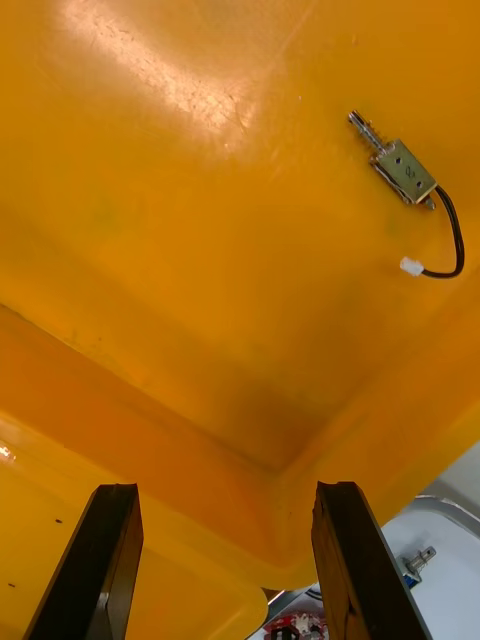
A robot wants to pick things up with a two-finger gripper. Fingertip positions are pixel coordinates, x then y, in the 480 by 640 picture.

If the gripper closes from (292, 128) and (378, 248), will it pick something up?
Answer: No

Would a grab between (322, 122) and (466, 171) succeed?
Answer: No

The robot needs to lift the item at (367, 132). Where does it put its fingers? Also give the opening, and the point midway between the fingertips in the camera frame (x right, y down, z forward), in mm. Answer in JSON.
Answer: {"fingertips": [[354, 183], [412, 125]], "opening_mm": 37, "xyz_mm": [75, -76, 193]}

